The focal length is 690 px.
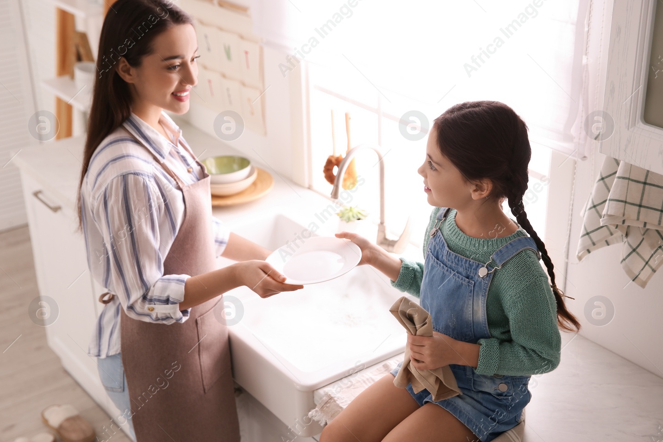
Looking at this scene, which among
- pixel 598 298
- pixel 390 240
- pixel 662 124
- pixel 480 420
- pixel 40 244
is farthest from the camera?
pixel 40 244

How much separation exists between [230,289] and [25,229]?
2.81 metres

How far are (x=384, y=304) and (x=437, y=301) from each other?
0.58 metres

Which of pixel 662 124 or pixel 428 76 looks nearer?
pixel 662 124

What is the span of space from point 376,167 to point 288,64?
430mm

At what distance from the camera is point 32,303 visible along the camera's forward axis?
3.13 metres

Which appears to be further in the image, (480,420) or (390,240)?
(390,240)

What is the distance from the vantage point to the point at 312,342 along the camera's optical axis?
1.69 metres

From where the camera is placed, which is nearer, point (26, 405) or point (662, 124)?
point (662, 124)

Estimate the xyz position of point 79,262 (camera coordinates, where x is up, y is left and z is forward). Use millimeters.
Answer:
(-135, 819, 2243)

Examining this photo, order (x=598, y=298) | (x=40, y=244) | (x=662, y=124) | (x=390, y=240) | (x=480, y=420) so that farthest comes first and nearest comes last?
(x=40, y=244) > (x=390, y=240) > (x=598, y=298) > (x=480, y=420) > (x=662, y=124)

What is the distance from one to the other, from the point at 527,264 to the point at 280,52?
50.4 inches

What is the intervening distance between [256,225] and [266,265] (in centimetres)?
71

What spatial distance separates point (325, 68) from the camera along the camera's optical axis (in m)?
2.07

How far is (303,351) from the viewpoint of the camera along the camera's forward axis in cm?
166

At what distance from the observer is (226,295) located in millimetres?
1811

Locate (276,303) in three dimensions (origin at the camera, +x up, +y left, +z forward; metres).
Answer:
(-0.22, 0.15, 1.85)

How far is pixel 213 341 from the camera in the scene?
1578mm

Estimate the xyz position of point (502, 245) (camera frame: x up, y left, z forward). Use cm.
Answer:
(-4, -28, 115)

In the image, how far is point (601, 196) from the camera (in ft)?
4.41

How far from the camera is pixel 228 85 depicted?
8.10 feet

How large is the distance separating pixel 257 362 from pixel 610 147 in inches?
35.7

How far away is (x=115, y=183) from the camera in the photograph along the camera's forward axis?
4.35ft
